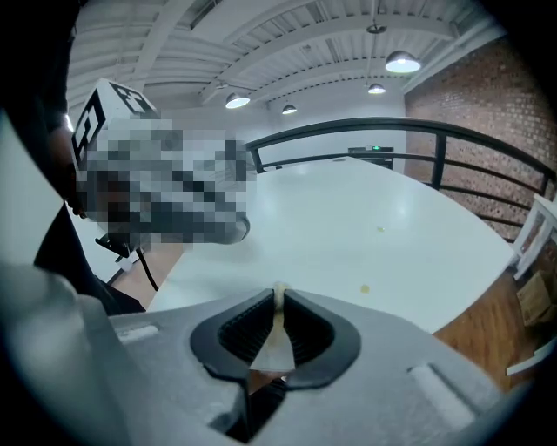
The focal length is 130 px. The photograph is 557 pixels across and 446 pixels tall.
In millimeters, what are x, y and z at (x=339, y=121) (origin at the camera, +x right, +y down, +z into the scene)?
(382, -649, 666)

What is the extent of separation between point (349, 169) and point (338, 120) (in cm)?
50.5

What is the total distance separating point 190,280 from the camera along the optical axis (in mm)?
177

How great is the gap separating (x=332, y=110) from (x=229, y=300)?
233.13 inches

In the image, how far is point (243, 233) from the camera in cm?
11.8

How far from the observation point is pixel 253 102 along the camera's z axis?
3.88m

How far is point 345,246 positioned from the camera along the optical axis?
16.5cm

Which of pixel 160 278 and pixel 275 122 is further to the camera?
pixel 275 122

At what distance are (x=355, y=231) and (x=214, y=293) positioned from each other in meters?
0.22

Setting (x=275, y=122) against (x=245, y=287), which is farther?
(x=275, y=122)

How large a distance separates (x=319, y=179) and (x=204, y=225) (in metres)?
0.41

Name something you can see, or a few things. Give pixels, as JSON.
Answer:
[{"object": "black railing", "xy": [419, 131]}]

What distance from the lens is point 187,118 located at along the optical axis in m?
2.35

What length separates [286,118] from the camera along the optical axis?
4.59m

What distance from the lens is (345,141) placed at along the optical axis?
13.849 feet

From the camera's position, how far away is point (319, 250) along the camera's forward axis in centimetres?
17.2

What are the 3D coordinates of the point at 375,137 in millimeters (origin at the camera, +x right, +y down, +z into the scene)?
(3484, -3154, 3632)

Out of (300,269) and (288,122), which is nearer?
(300,269)
